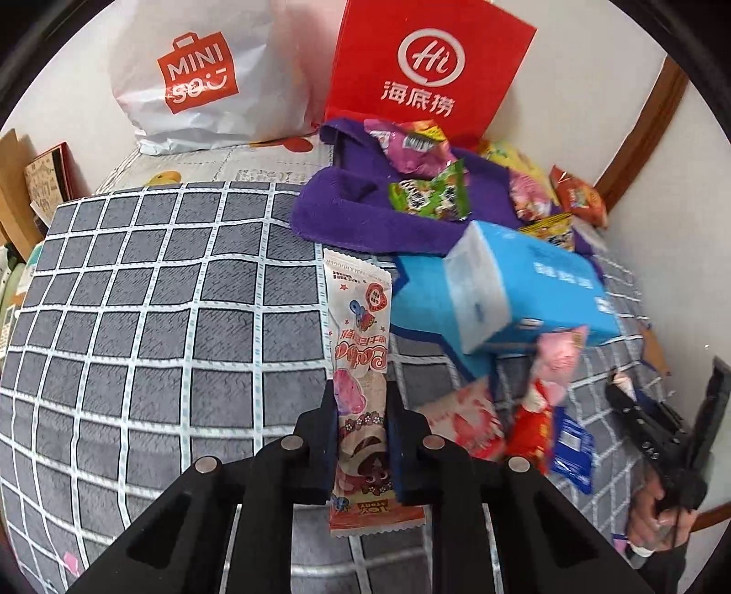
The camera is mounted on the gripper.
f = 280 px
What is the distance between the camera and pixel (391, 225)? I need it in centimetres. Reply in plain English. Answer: From the lens, pixel (391, 225) is about 19 centimetres away.
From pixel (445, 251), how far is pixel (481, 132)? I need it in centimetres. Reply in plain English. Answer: The segment joining pixel (445, 251) and pixel (481, 132) has a length of 25 centimetres.
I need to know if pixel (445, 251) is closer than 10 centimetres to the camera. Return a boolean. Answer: False
